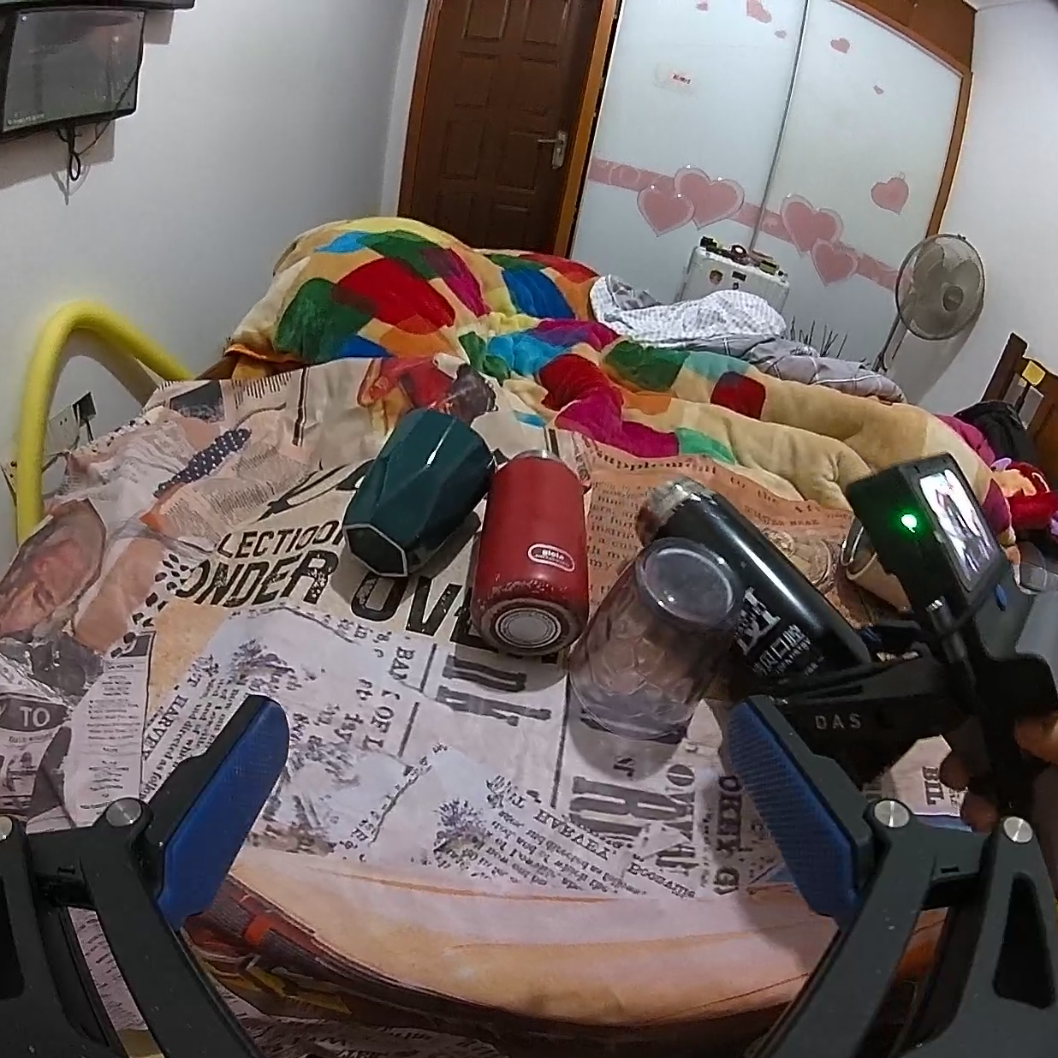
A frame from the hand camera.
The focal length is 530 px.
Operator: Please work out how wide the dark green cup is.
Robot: 2.5 inches.
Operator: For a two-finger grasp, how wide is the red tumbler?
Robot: 2.2 inches.
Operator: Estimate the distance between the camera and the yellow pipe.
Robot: 33.1 inches.
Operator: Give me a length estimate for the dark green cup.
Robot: 4.0 inches.
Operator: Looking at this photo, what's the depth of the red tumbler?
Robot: 10.2 inches.
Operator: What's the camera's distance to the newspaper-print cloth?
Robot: 7.7 inches.
